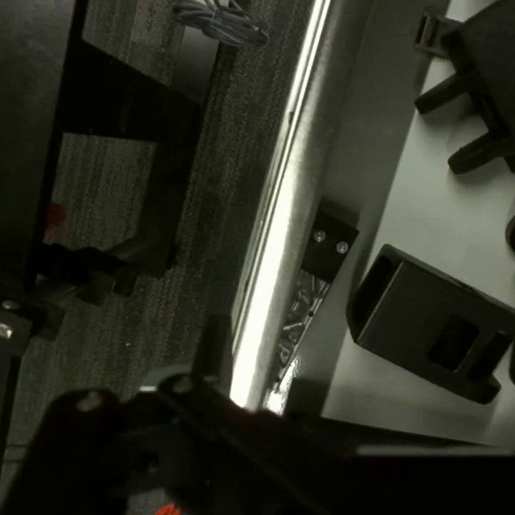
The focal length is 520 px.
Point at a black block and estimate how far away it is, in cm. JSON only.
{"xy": [427, 322], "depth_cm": 23.3}
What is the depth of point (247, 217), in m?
1.10
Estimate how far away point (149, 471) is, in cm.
11.3
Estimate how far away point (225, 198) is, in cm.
108.8
